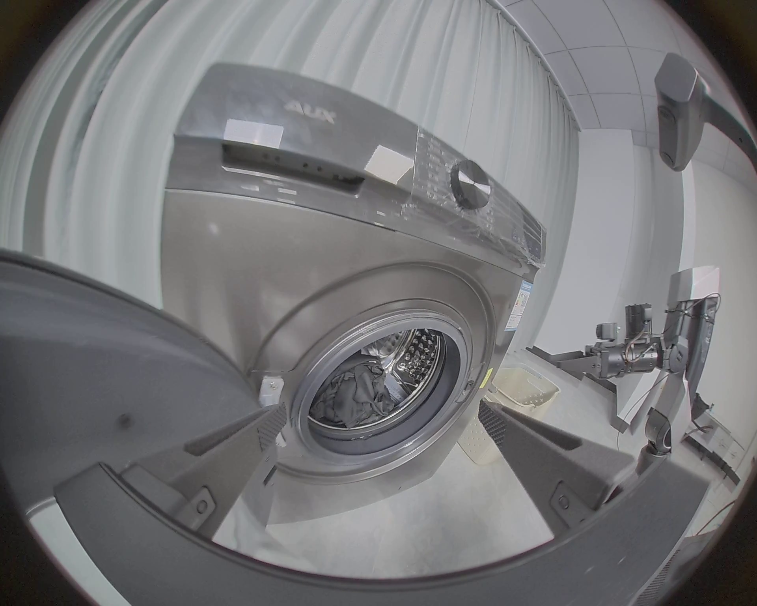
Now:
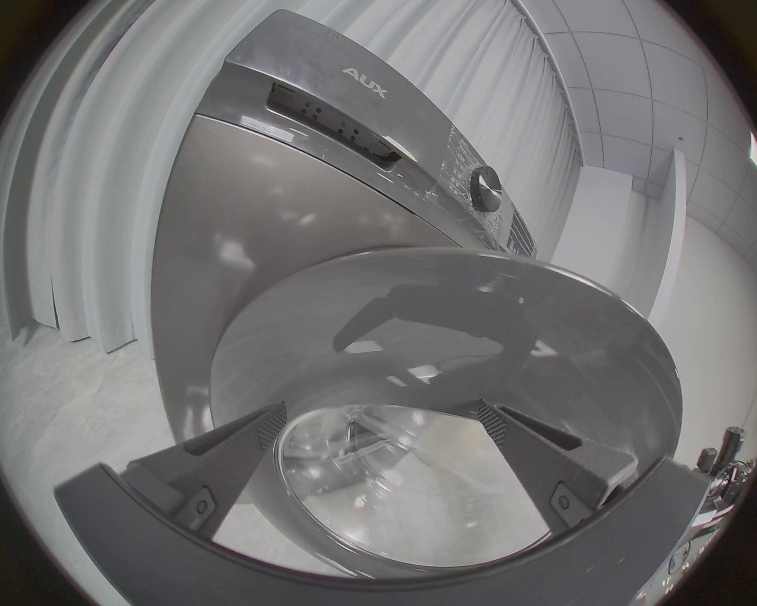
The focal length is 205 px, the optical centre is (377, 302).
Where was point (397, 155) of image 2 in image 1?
[360, 177]
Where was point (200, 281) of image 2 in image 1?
[207, 334]
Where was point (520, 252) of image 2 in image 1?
[526, 240]
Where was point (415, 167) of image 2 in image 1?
[382, 183]
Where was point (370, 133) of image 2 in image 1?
[329, 164]
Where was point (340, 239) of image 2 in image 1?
[325, 273]
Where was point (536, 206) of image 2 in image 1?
[541, 182]
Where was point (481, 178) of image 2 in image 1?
[462, 174]
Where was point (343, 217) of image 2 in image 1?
[322, 252]
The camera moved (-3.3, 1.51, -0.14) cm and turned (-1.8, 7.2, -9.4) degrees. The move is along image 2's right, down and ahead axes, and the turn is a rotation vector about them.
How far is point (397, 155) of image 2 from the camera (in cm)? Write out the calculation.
Same point in image 1: (360, 177)
Lens distortion: too large to triangulate
Depth by eye ≈ 16.2 cm
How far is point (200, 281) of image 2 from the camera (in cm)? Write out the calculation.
Same point in image 1: (207, 334)
Lens distortion: too large to triangulate
Depth by eye ≈ 13.9 cm
